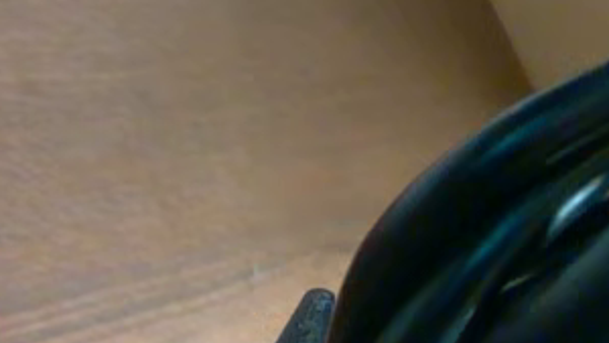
How far does the camera sit from the surface at (236, 291)?
A) 49 centimeters B) 19 centimeters C) 31 centimeters D) 12 centimeters
A) 49 centimeters
How far is the surface at (153, 173) from where the picture was taken?
A) 49 centimeters B) 79 centimeters
A) 49 centimeters
The surface at (171, 175) — depth?
A) 100 centimeters B) 199 centimeters C) 25 centimeters D) 50 centimeters
D) 50 centimeters
Give the depth of the surface at (7, 5) relative to the camera.
A) 153 centimeters B) 276 centimeters C) 85 centimeters D) 47 centimeters
D) 47 centimeters
What's the spatial distance between the surface at (153, 173) and the surface at (236, 291)?
A) 18 centimeters B) 10 centimeters
B) 10 centimeters
What's the distance from my viewpoint to the surface at (17, 183)?
A) 25 centimeters B) 43 centimeters C) 14 centimeters D) 8 centimeters
B) 43 centimeters
please estimate depth for the surface at (400, 232)
A) 2 centimeters B) 8 centimeters C) 4 centimeters
B) 8 centimeters
